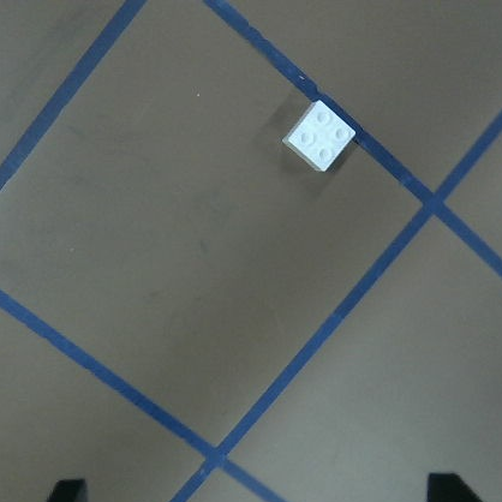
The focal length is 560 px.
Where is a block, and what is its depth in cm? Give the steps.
Location: (321, 135)
Opposite edges: (302, 157), (336, 115)
Apparent size = √((336 - 302)² + (157 - 115)²) = 54 px
Physical size ≈ 3.4 cm
Depth = focal length · physical size / apparent size = 560 · 3.4 / 54 = 35.3 cm
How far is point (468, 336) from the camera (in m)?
0.418
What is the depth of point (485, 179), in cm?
39.5
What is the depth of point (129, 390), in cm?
39.9
